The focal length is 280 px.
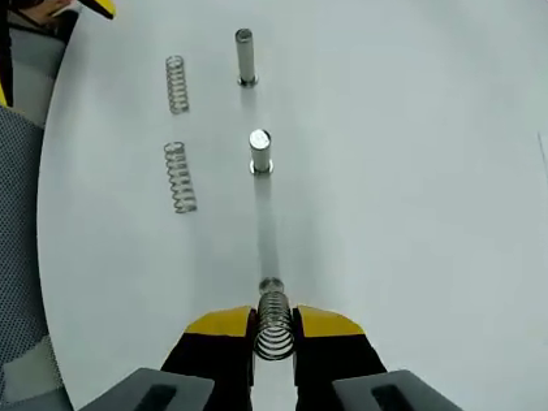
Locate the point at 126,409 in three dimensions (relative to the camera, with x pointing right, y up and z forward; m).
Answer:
(-0.033, -0.047, 0.043)

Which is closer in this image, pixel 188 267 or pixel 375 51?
pixel 188 267

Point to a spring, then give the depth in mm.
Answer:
[274,321], 119 mm

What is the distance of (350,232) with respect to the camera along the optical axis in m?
0.194

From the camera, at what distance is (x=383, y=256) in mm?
192

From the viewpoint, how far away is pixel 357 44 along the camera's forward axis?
8.63 inches

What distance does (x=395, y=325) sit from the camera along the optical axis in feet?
0.605

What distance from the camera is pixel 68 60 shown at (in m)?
0.209

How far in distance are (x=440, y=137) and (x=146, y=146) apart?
0.821ft

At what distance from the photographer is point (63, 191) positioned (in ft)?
0.622

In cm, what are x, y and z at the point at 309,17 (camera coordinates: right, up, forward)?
(3.6, 18.2, 22.2)

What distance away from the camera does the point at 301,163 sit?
0.200 m

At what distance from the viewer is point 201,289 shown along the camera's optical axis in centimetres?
18.4

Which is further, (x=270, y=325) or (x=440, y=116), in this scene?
(x=440, y=116)

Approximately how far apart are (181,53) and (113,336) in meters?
0.248

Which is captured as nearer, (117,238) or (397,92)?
(117,238)

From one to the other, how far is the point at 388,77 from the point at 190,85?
0.573 ft

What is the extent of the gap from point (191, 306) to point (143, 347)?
0.056 metres
